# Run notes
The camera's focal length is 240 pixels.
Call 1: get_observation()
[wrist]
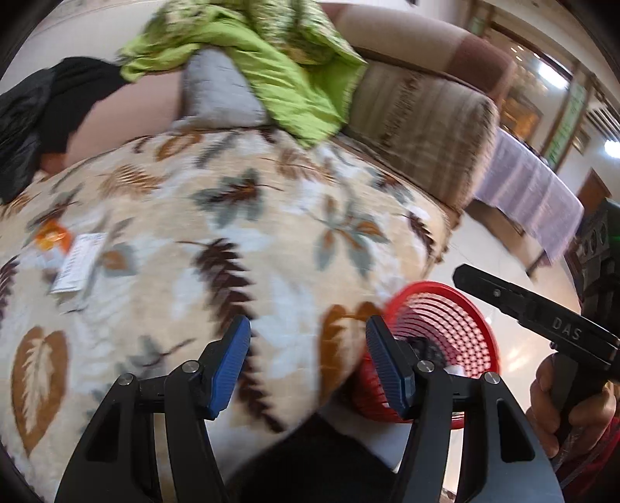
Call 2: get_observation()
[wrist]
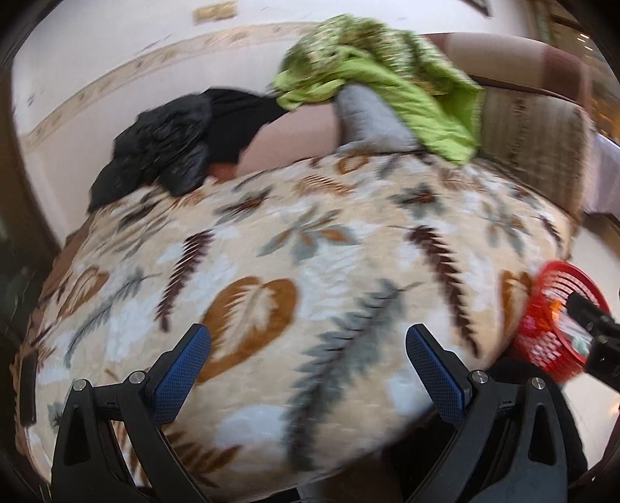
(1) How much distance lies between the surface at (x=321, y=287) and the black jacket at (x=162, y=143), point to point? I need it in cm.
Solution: 65.4 centimeters
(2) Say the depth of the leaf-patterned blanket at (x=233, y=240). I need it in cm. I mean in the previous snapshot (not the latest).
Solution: 28.7 centimeters
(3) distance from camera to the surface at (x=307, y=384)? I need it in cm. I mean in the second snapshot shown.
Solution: 19.4 centimeters
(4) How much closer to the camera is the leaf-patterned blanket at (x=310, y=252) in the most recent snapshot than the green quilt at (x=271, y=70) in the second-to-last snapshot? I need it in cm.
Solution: 16.0 centimeters
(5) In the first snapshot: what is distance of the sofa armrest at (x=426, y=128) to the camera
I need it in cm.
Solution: 49.6 centimeters
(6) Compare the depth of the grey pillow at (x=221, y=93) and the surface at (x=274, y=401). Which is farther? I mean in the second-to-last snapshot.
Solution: the grey pillow at (x=221, y=93)
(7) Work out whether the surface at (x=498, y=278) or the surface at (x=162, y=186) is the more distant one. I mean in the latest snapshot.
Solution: the surface at (x=162, y=186)
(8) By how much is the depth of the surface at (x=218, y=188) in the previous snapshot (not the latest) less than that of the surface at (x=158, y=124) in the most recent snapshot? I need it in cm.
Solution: 18.5 centimeters
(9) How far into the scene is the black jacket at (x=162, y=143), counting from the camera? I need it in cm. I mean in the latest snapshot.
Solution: 55.9 centimeters
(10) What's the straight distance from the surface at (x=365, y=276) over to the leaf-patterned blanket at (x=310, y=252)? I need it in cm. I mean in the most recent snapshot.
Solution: 9.4 centimeters
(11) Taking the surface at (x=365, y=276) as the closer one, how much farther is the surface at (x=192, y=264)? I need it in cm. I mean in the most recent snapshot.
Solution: 6.2 centimeters
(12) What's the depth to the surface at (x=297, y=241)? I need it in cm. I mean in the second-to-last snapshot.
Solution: 31.1 centimeters
